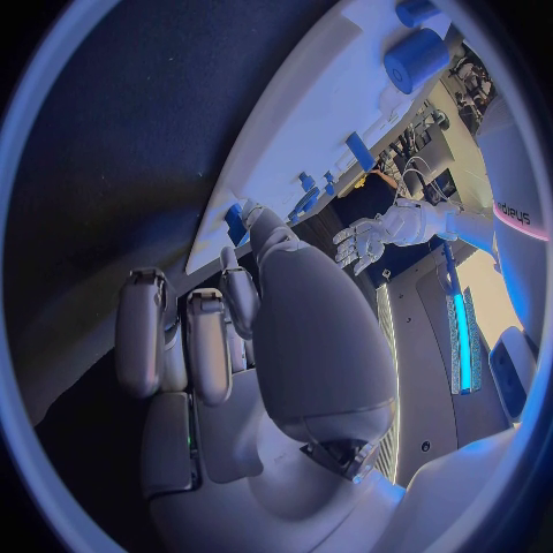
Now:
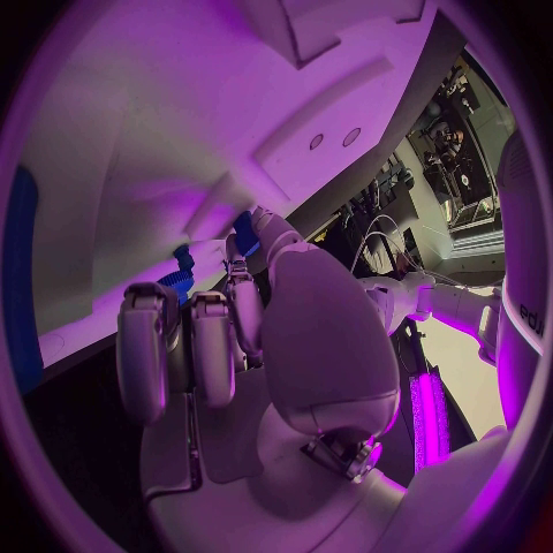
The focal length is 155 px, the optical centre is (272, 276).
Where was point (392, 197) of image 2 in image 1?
[427, 139]
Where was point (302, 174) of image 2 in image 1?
[371, 139]
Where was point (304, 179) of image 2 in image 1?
[371, 141]
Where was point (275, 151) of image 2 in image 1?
[368, 135]
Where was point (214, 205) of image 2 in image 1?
[347, 154]
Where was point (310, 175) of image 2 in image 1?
[373, 139]
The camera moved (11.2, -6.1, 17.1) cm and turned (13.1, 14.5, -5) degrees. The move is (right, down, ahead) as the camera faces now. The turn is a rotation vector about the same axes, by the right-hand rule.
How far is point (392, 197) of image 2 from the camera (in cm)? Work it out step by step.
Match in image 1: (427, 139)
Lens distortion: too large to triangulate
Depth by eye ~ 101.4 cm
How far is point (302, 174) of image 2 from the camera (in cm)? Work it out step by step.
Match in image 1: (371, 139)
Lens distortion: too large to triangulate
Depth by eye ~ 12.9 cm
